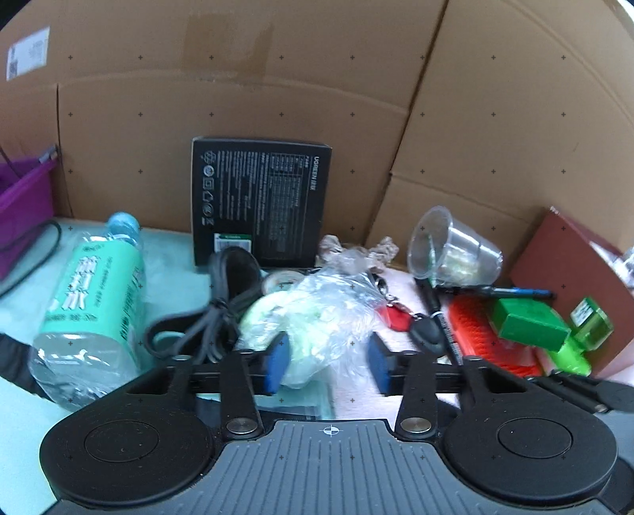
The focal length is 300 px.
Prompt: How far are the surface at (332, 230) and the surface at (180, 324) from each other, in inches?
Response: about 7.4 inches

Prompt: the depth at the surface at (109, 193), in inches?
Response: about 9.5 inches

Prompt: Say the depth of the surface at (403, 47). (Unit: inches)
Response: about 7.8 inches

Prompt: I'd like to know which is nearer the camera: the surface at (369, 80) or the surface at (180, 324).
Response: the surface at (180, 324)

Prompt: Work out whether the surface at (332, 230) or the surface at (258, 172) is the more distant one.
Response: the surface at (332, 230)

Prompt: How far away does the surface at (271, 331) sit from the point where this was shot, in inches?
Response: about 6.3 inches

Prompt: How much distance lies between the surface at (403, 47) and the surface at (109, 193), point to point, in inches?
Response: about 12.4 inches

